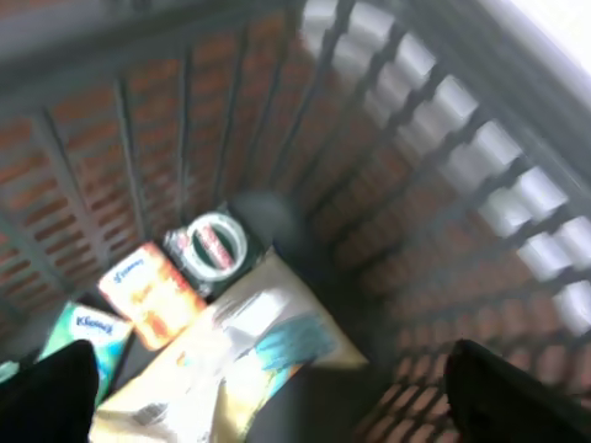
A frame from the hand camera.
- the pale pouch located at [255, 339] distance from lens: 34.2 cm.
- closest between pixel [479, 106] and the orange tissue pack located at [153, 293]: Pixel [479, 106].
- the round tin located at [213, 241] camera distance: 36.5 cm.
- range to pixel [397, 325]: 37.7 cm.
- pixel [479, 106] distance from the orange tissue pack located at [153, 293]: 27.0 cm.
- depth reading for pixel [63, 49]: 14.2 cm.
